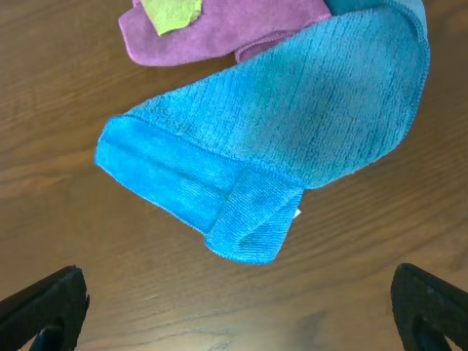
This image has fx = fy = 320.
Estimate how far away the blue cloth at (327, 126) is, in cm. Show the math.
True size ≈ 24.0 cm
Edge pixels: (157, 204), (424, 83)
Size in pixels = √((424 − 157)² + (204 − 83)²) = 293 px
Distance from the camera = focal length × true size / size in pixels = 320 × 24.0 / 293 = 26.2 cm
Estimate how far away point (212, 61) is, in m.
0.302
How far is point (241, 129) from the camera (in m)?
0.272
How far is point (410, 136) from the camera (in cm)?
25.6
